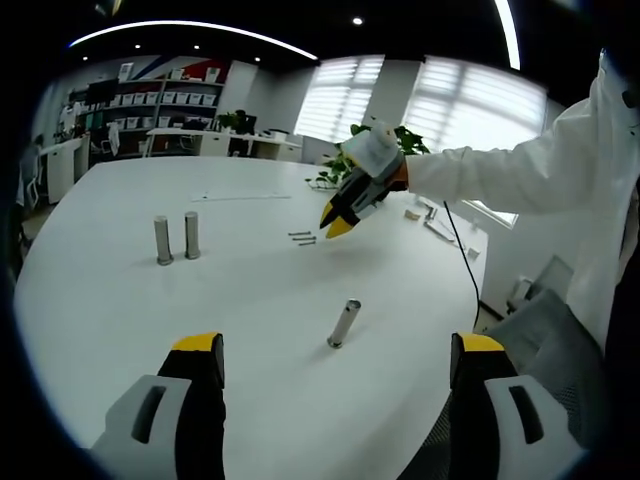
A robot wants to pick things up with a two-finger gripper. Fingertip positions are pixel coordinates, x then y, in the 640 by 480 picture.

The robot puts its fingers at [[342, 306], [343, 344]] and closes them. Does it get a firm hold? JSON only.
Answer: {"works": true}

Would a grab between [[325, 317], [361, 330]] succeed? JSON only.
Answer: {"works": true}

